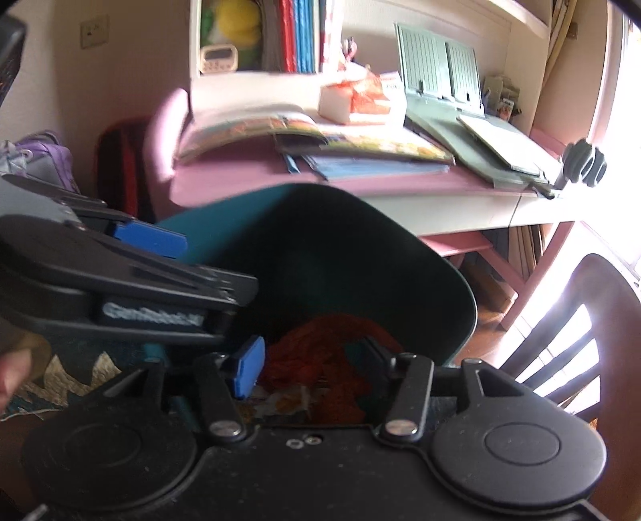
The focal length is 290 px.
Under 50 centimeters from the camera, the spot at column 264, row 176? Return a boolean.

True

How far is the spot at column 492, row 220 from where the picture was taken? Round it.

~45 centimeters.

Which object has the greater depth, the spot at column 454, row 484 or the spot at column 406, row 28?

The spot at column 406, row 28.

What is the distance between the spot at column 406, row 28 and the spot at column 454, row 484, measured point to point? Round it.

~87 centimeters.

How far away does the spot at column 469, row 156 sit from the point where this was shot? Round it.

~40 centimeters.

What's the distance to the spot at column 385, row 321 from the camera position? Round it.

~30 centimeters.

